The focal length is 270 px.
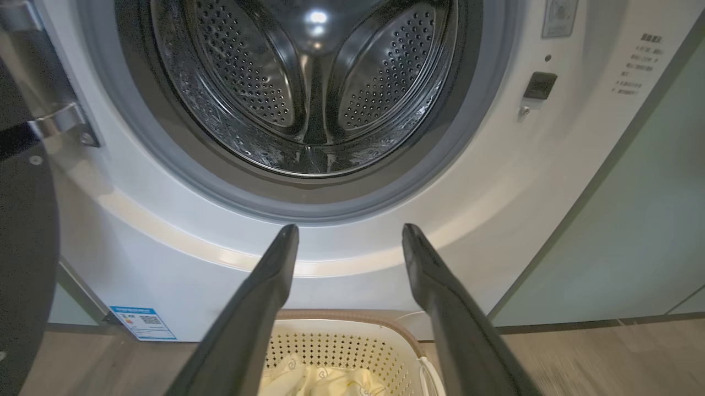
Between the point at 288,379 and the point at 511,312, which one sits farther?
the point at 511,312

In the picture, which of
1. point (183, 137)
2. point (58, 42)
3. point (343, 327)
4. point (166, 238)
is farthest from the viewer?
point (343, 327)

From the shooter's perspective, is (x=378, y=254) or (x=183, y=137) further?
(x=378, y=254)

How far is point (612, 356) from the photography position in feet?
1.723

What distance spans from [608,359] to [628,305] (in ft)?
0.485

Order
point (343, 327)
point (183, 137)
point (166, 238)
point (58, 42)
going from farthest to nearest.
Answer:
point (343, 327), point (166, 238), point (183, 137), point (58, 42)

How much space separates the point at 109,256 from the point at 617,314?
2.713ft

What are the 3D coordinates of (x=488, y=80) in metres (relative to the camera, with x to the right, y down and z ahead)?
(0.112, -0.091, 0.218)

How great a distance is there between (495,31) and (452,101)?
61 mm

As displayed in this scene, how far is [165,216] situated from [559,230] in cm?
45.3

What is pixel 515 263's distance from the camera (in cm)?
35.0

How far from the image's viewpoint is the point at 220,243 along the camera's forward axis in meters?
0.324

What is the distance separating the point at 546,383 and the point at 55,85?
2.603 ft

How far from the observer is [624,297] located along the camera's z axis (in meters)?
0.442

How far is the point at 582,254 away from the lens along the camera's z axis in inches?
13.76

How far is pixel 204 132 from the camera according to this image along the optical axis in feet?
0.969

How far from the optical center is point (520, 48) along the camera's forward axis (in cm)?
20.4

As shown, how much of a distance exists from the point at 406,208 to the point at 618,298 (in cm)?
45.5

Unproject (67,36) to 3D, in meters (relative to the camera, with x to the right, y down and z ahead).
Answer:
(-0.207, -0.114, 0.182)

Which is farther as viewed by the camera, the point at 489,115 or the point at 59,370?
the point at 59,370

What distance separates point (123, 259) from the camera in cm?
31.5

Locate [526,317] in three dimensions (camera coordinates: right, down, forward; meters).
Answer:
(0.302, 0.215, 0.453)

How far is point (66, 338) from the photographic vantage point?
48.2cm
